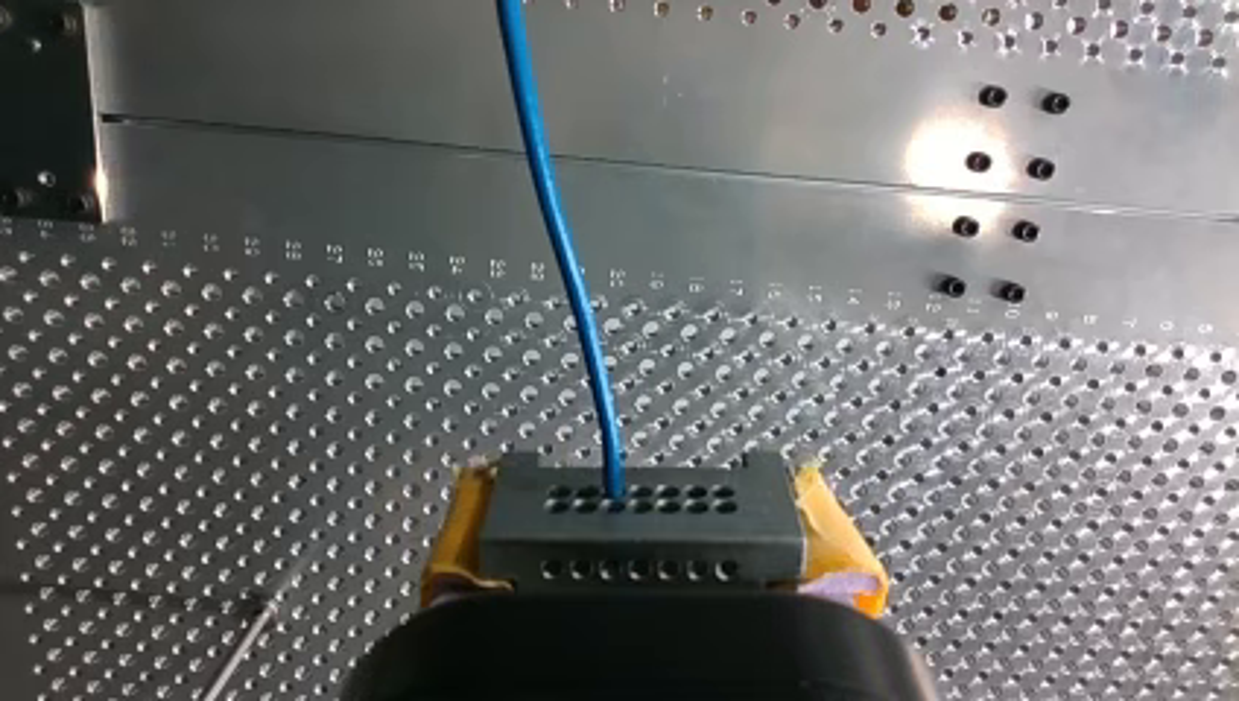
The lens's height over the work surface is 432mm.
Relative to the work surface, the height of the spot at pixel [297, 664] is 0mm.
